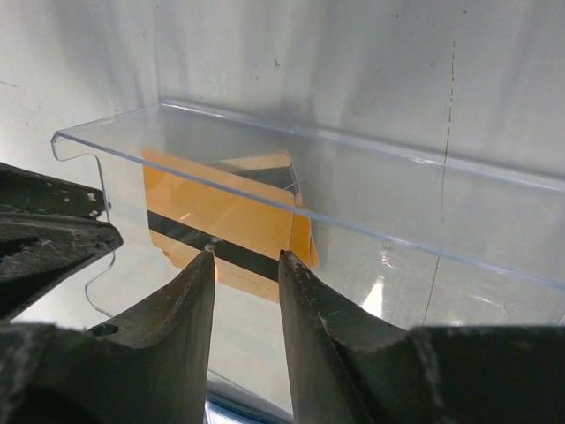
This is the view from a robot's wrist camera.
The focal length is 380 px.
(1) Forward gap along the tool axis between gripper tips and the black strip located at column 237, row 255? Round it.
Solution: It's 2 centimetres.
